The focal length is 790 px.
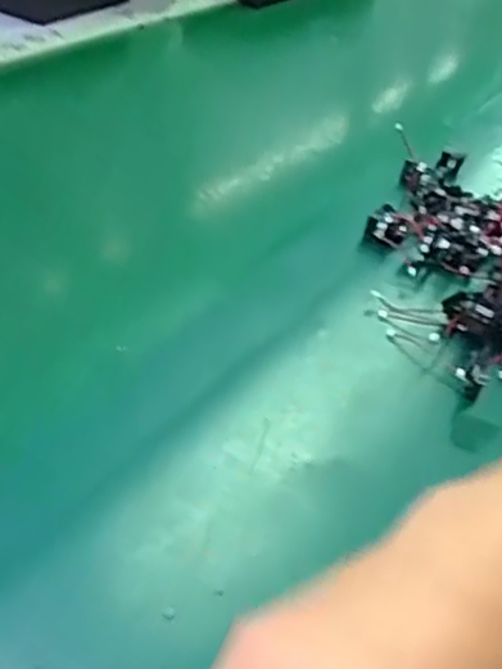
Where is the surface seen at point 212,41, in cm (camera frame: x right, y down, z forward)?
(-5.7, -43.1, 115.1)

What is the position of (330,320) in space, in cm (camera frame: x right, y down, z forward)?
(5.2, -0.9, 51.9)

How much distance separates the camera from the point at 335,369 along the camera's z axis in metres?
0.478

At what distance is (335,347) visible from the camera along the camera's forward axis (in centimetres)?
49.6

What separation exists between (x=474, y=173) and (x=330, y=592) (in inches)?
21.34

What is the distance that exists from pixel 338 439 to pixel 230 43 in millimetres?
895

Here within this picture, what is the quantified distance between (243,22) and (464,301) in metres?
0.779

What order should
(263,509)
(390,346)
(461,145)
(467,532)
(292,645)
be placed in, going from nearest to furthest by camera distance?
(292,645)
(467,532)
(263,509)
(390,346)
(461,145)

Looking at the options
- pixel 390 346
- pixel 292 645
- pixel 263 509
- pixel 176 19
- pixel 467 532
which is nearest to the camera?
pixel 292 645

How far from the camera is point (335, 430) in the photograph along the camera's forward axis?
43.8 centimetres

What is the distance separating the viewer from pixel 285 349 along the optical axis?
48.7cm

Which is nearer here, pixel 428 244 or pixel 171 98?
pixel 428 244

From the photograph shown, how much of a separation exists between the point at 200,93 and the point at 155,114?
0.271ft

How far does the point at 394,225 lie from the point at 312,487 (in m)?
0.251

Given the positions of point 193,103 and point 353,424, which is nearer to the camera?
point 353,424

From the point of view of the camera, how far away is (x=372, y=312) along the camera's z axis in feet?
1.750

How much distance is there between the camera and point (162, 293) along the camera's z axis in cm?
124.3

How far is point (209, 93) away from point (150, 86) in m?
0.102

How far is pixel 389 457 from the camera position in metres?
0.432

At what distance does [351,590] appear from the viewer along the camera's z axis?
0.231 meters

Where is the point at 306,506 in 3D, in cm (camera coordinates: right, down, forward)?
(2.7, 8.5, 39.7)

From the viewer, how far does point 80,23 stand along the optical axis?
101.3 centimetres

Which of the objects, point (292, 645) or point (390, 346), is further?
point (390, 346)
